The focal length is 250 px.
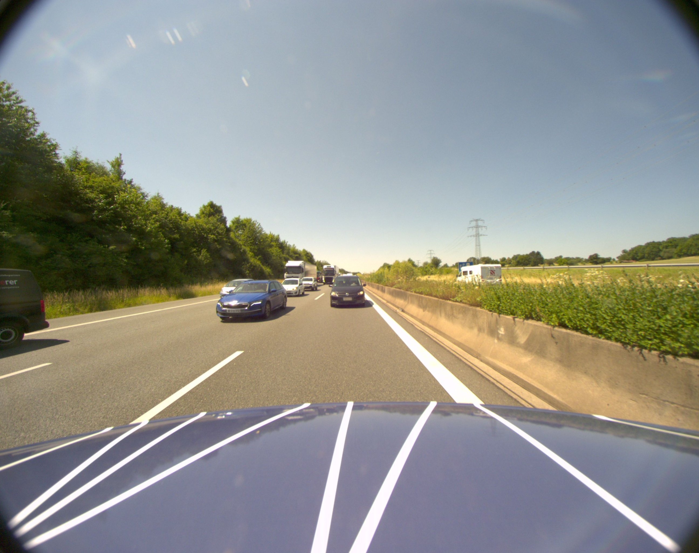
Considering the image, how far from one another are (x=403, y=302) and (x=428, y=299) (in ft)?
10.0

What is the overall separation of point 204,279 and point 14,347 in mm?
26007

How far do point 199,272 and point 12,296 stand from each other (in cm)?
2738

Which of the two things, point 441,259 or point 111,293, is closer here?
point 111,293

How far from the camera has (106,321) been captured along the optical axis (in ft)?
33.3

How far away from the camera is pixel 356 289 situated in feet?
41.6

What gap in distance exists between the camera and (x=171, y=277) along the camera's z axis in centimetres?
2459

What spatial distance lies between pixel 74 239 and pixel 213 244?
19781 millimetres

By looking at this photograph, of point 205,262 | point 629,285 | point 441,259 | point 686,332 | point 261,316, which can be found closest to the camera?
point 686,332

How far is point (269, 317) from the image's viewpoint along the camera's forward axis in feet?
31.9

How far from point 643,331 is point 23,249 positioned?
22948mm

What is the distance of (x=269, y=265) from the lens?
56177 mm

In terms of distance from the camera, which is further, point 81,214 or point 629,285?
point 629,285

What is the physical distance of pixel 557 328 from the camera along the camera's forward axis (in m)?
2.99

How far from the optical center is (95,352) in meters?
5.91

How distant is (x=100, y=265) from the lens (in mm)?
16250

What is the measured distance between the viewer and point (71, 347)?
639 cm

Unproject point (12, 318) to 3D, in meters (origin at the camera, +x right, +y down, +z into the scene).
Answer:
(-8.06, 0.93, 5.83)

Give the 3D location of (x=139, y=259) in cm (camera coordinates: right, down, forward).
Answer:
(-1759, -161, 2047)

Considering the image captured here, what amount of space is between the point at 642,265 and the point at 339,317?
3030 centimetres

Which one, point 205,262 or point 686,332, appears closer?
point 686,332

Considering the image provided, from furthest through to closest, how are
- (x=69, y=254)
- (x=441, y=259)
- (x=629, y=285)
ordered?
(x=441, y=259)
(x=629, y=285)
(x=69, y=254)

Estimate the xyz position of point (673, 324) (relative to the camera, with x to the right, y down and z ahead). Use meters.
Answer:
(2.76, 0.38, 2.10)
